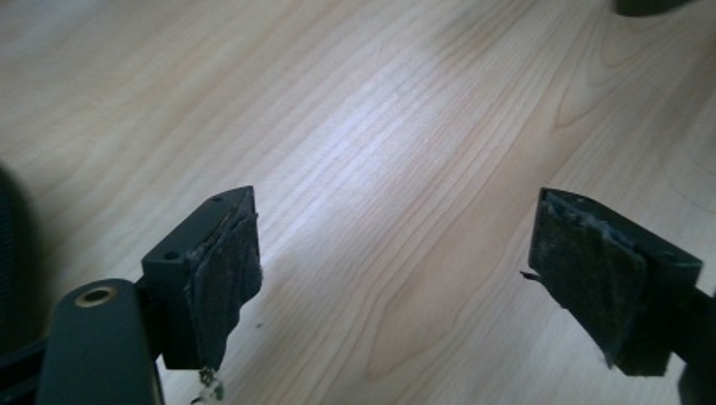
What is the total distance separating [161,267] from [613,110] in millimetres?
184

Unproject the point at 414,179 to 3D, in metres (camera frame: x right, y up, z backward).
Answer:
(0.022, 0.009, -0.143)

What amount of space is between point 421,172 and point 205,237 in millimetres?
93

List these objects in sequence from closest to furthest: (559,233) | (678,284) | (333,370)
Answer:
(678,284), (559,233), (333,370)

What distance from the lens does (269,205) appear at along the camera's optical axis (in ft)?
0.445

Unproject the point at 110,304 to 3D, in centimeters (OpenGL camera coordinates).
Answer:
(-4.2, -1.7, -6.2)

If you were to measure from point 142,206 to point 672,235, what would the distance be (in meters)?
0.203

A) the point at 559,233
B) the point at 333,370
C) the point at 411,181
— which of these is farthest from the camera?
the point at 411,181

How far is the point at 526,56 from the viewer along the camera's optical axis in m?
0.166

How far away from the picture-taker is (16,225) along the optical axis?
0.126 meters

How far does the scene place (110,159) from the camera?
13.6 cm

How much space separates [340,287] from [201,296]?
65mm

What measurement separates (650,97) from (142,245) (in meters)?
0.220

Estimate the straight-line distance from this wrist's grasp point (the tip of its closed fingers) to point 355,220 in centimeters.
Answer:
2.7

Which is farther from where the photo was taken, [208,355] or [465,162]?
[465,162]

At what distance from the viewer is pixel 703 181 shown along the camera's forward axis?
6.00 inches

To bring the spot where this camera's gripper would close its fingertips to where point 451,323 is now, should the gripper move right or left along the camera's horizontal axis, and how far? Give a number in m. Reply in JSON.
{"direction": "right", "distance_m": 0.023}

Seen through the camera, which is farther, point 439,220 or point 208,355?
point 439,220

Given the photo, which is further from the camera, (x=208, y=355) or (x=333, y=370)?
(x=333, y=370)

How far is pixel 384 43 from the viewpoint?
0.163 metres

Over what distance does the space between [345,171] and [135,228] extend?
7.8cm

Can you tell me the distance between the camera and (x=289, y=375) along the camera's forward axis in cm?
11.8

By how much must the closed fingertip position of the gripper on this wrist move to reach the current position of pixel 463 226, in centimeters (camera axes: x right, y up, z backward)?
(3.0, -0.7, -2.7)

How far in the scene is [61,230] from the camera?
12.7cm

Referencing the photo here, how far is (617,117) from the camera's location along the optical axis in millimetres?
160

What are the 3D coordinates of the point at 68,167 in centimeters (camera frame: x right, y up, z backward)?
(-10.7, 1.3, -13.4)

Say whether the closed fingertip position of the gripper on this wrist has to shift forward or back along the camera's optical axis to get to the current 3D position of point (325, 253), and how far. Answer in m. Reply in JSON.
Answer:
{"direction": "forward", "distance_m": 0.020}
